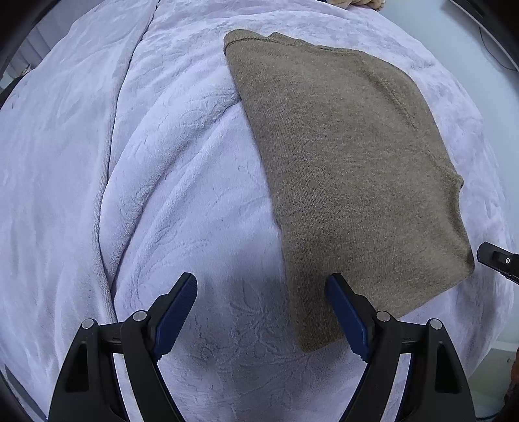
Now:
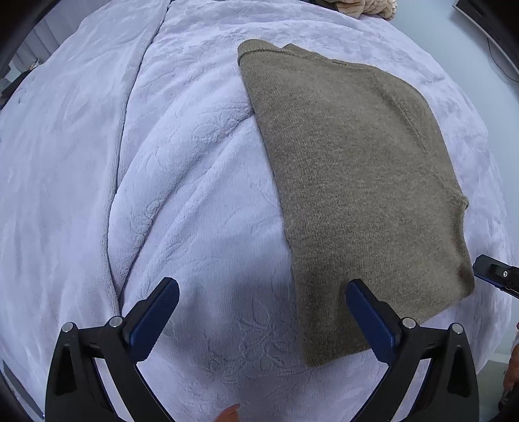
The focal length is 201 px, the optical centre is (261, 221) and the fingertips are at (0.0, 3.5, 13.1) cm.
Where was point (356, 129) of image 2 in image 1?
[340, 106]
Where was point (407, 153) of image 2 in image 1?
[396, 131]
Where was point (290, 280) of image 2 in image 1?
[280, 260]
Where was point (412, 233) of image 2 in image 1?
[406, 209]
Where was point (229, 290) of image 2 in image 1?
[219, 273]
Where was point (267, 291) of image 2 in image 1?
[258, 273]
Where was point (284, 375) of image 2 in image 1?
[280, 362]
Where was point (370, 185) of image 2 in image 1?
[358, 160]
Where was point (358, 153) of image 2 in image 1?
[343, 129]
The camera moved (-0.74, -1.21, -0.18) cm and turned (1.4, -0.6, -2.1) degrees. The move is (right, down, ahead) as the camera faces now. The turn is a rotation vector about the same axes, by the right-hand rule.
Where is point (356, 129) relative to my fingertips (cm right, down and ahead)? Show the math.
In image 1: (340, 106)
Lens distortion: too large to triangulate
Depth ≈ 14.9 cm
Right of the camera ≈ 8.3 cm
Down from the camera ≈ -8.1 cm
From the fingertips = (right, down, depth) - fingertips = (8.3, -8.1, 14.9) - (0.0, 3.5, 13.1) = (8.3, -11.6, 1.8) cm
Would the fingertips close on that exact spot? no
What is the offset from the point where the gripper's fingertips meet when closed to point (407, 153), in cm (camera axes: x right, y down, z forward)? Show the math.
In image 1: (396, 131)
Lens distortion: too large to triangulate
Depth ≈ 15.6 cm
Right of the camera ≈ 14.9 cm
Down from the camera ≈ -6.9 cm
From the fingertips = (right, down, depth) - fingertips = (14.9, -6.9, 15.6) - (0.0, 3.5, 13.1) = (14.9, -10.4, 2.5) cm
Would the fingertips close on that exact spot? no
